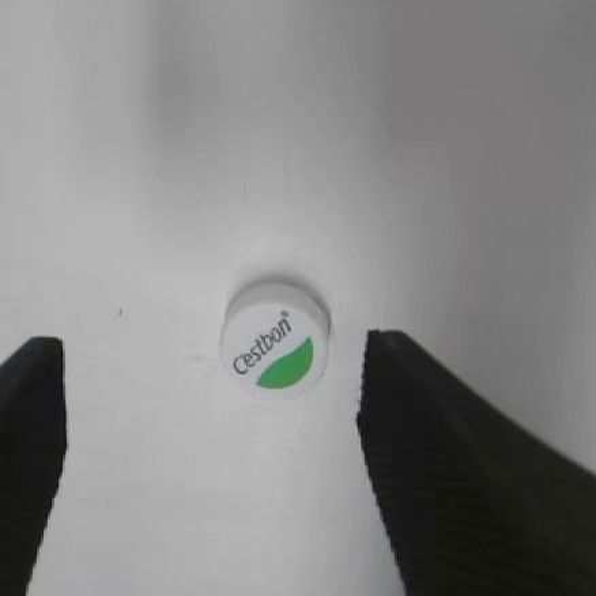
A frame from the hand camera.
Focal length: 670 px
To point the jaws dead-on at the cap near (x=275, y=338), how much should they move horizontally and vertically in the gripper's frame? 0.018 m right / 0.028 m down
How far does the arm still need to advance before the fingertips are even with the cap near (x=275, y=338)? 0.059 m
